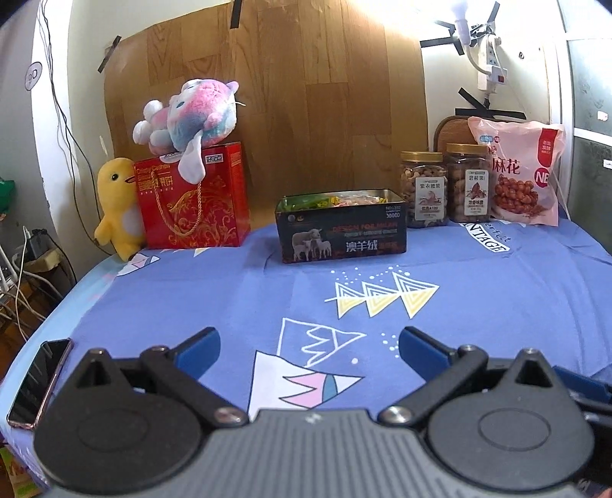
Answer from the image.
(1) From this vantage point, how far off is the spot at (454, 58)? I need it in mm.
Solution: 470 mm
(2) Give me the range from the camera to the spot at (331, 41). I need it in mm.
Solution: 455 mm
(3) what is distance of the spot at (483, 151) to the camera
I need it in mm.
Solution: 479 mm
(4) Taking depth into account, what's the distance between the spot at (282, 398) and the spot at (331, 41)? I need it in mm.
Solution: 616 mm
